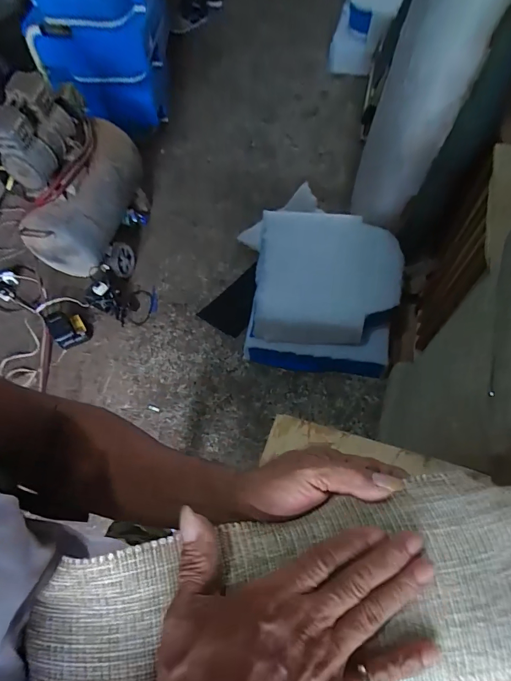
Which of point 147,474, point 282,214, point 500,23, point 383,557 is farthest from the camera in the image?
point 282,214

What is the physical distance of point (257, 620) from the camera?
0.592 ft

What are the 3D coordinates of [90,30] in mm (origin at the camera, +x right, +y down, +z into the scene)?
(-606, -1121, 1800)

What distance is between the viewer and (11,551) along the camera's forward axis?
0.221 m

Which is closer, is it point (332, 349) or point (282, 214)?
point (332, 349)

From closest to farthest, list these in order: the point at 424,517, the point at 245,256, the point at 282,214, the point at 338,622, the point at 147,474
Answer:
the point at 338,622 < the point at 424,517 < the point at 147,474 < the point at 282,214 < the point at 245,256

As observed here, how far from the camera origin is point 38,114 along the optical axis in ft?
4.727

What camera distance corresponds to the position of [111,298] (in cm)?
154.0

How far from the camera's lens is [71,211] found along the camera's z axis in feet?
4.945

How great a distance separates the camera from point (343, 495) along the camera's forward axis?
25.4cm

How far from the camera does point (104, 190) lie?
1603 millimetres

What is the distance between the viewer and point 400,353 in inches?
56.89

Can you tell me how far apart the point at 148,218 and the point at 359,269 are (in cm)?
101.7

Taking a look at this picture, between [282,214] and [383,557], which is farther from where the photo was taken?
[282,214]

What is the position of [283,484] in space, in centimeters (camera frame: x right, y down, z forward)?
(2.1, 10.5, 24.6)

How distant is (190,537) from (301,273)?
1.226 meters

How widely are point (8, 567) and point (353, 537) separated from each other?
216mm

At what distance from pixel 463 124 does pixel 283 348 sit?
0.829 m

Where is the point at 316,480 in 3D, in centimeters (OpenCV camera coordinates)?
(4.4, 10.3, 24.7)

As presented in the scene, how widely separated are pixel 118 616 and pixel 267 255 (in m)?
1.276

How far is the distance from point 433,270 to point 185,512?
58.13 inches

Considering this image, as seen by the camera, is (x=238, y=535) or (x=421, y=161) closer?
(x=238, y=535)

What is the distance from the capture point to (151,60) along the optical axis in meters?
2.026
